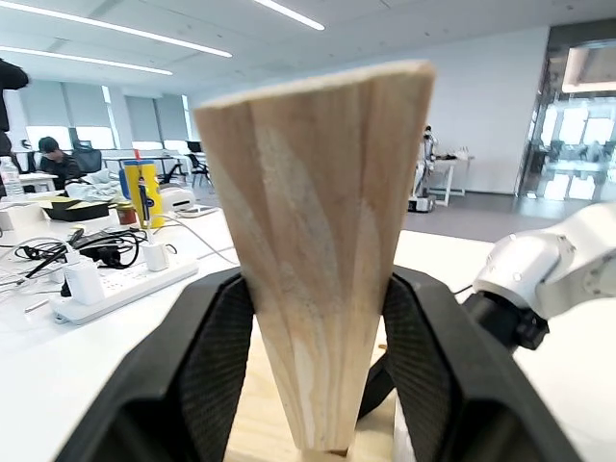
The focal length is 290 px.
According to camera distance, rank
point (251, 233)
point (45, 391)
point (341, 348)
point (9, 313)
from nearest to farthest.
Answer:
point (251, 233) → point (341, 348) → point (45, 391) → point (9, 313)

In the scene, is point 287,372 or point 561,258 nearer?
point 287,372

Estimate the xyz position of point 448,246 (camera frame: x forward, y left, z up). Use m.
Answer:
(0.669, -0.307, 0.013)

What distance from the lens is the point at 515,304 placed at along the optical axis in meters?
0.211

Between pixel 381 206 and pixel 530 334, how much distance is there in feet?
0.663

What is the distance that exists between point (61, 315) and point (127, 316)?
98 millimetres

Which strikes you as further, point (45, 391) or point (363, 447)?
point (45, 391)

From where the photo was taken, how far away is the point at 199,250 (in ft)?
2.170

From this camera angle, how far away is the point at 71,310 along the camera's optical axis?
414 mm

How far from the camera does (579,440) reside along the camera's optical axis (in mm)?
235

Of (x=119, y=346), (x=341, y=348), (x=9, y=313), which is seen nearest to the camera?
(x=341, y=348)

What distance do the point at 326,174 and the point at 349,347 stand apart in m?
0.059

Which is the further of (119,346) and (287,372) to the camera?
(119,346)

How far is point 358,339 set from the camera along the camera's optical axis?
9.4cm

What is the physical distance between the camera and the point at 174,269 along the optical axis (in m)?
0.526

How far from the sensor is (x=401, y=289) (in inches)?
2.96

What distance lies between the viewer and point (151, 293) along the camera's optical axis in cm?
47.7

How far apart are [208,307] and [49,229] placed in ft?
3.449

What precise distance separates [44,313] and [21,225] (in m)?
0.687

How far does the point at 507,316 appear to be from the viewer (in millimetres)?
211

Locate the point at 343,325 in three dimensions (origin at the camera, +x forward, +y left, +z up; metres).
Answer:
(0.087, -0.009, -0.022)

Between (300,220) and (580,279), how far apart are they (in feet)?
0.751

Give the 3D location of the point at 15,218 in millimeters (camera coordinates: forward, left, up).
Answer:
(939, 971, 113)
